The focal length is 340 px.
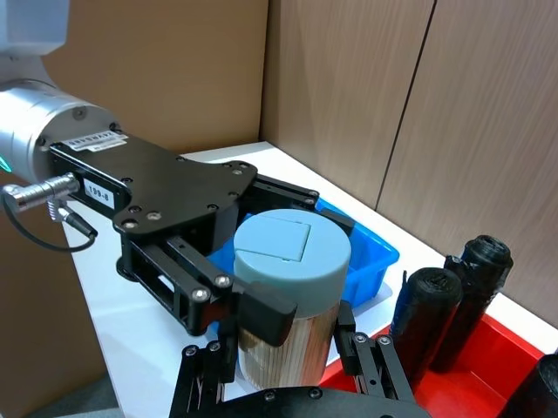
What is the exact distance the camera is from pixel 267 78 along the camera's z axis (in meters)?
0.842

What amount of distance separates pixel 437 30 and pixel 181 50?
47.5 centimetres

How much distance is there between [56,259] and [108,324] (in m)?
0.446

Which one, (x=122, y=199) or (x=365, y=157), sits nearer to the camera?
(x=122, y=199)

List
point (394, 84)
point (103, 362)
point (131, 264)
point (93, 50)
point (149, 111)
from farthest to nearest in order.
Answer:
point (103, 362), point (149, 111), point (93, 50), point (394, 84), point (131, 264)

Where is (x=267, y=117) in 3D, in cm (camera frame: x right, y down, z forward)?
(-2.6, -23.6, 88.2)

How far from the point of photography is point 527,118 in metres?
0.426

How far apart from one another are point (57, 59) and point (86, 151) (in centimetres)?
54.2

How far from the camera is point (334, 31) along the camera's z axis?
64.2 cm

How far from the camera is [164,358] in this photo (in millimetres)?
360

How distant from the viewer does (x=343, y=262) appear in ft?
0.420

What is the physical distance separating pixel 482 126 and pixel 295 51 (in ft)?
1.407

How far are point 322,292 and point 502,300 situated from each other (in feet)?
1.603

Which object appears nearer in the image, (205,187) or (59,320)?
(205,187)

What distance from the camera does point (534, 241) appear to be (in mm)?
452

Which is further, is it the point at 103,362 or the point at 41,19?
the point at 103,362

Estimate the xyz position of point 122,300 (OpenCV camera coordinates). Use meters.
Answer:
(-0.189, 0.111, 0.416)

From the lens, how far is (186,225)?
0.467 ft

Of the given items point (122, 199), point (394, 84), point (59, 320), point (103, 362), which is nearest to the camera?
point (122, 199)

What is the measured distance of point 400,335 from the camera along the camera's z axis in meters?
0.272

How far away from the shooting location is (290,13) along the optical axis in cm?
72.1

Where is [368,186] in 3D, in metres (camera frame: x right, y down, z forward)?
(0.177, -0.044, 0.667)

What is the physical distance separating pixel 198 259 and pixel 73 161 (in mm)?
89
